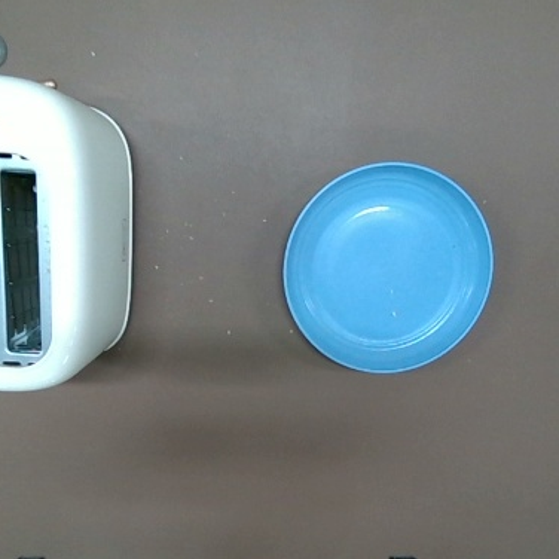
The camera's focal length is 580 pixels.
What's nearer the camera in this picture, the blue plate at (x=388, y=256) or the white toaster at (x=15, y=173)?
the white toaster
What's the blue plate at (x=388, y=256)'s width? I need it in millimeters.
about 197 millimeters
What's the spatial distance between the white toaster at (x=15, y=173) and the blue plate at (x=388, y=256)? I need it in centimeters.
about 33.9 centimeters
